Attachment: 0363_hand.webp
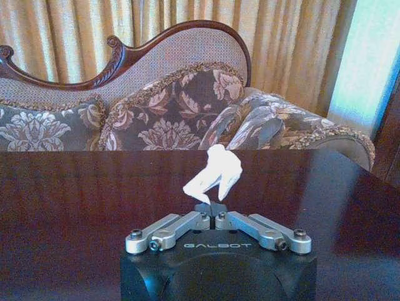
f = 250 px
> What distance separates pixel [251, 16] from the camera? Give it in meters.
1.88 m
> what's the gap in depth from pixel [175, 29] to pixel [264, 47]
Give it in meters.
0.64 m
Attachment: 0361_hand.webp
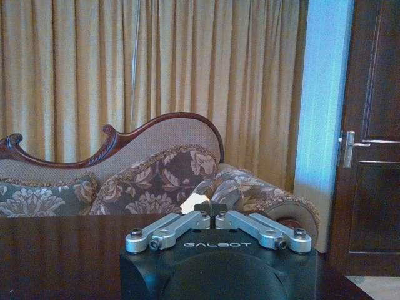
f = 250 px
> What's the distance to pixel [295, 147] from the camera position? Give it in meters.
2.49 m
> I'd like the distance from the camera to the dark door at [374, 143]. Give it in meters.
1.58 m
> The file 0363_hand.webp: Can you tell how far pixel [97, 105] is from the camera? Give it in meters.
1.26 m
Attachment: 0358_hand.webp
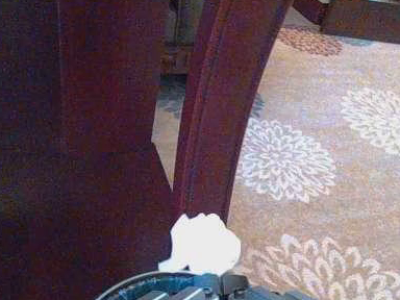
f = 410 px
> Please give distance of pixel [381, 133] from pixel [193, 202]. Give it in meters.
0.97 m
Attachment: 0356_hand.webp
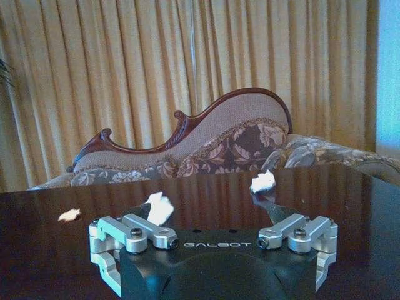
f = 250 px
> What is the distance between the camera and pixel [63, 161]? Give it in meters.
2.42 m
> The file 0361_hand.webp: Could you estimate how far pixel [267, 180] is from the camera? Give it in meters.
2.51 m
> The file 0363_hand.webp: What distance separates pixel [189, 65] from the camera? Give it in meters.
1.22 m
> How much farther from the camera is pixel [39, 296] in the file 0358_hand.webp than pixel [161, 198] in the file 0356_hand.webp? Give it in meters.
0.17 m
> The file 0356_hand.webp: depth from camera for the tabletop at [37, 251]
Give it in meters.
0.36 m
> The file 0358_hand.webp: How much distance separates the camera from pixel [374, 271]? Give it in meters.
0.81 m
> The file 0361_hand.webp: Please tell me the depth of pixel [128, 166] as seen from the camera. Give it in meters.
1.60 m
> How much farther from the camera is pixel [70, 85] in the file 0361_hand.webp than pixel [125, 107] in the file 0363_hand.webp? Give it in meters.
0.79 m
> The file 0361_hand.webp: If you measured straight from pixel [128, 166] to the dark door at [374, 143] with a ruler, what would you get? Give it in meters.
1.61 m
